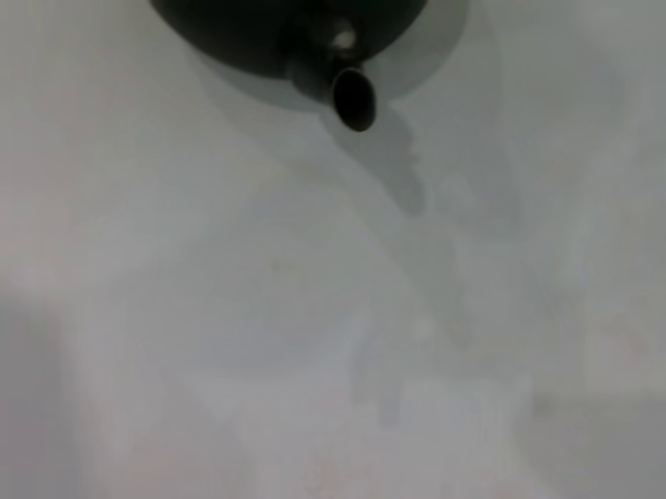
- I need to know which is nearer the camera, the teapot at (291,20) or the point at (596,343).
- The teapot at (291,20)
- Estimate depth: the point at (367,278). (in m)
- About 0.275 metres
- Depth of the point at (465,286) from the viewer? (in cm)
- About 27.7 centimetres
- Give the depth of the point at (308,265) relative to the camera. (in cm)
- About 27.5 centimetres
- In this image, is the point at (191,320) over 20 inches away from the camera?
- No
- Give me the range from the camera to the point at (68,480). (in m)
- About 0.247 metres
